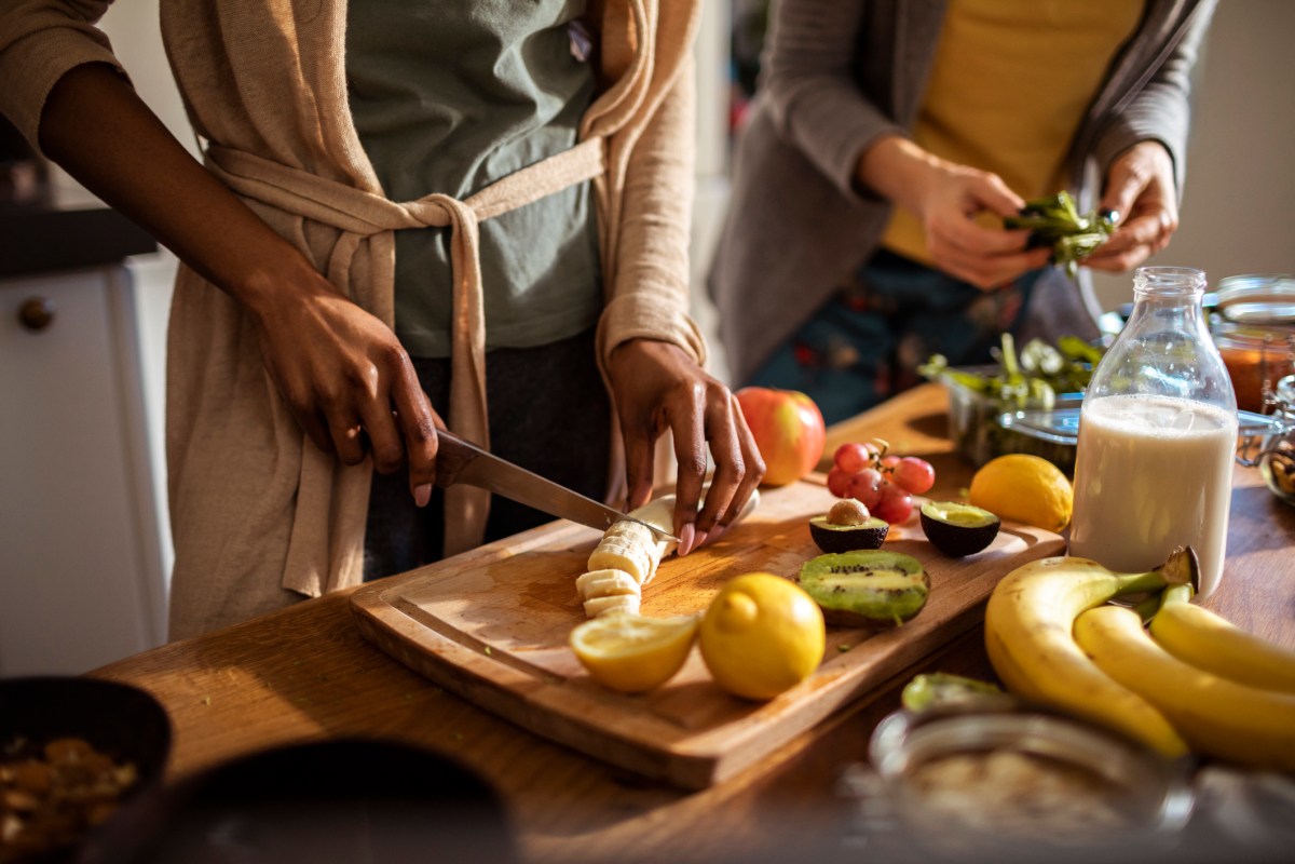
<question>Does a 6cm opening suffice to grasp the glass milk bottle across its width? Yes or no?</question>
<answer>No.</answer>
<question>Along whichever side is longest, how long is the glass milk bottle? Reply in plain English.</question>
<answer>Approximately 20.0cm.</answer>
